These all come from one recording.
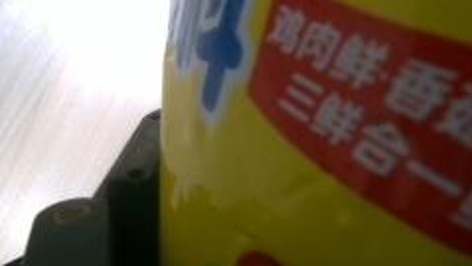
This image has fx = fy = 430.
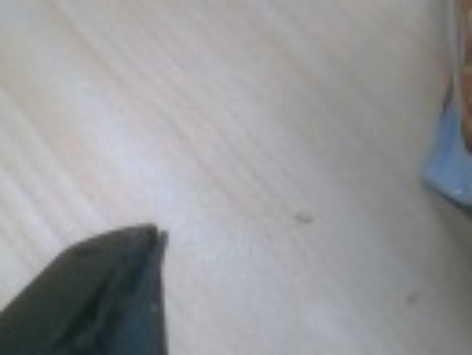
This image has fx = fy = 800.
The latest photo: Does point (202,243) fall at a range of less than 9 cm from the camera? no
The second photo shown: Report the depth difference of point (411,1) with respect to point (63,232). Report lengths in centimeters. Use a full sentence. From the camera, point (411,1) is more distant than point (63,232) by 3.7 cm.
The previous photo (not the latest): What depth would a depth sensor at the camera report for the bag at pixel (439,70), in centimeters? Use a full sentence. As far as I can tell, the bag at pixel (439,70) is 4.5 cm from the camera.
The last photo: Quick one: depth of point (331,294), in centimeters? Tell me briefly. Point (331,294) is at a depth of 14.9 cm.
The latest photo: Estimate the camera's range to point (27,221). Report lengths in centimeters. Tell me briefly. The distance from the camera to point (27,221) is 15.4 cm.
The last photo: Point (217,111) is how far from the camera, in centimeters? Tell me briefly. The distance between the lens and point (217,111) is 16.9 cm.
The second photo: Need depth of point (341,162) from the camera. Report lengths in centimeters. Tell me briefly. The z-distance from the camera to point (341,162) is 16.4 cm.
